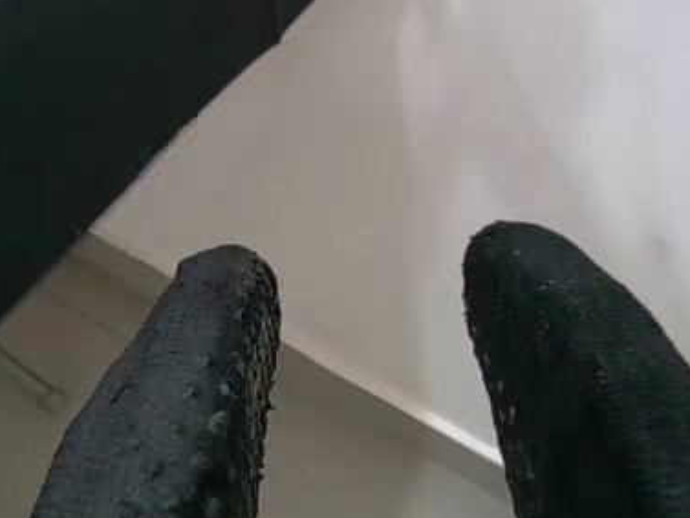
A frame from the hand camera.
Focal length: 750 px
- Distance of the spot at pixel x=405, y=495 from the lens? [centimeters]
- 87.8 cm
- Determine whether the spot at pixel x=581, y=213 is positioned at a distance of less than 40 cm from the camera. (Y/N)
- N
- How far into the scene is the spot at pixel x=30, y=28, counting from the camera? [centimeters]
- 27.2 cm
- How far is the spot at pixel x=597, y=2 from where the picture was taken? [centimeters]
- 48.3 cm
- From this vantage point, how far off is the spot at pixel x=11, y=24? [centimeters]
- 26.6 cm
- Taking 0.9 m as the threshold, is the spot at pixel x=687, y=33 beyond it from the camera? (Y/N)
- N
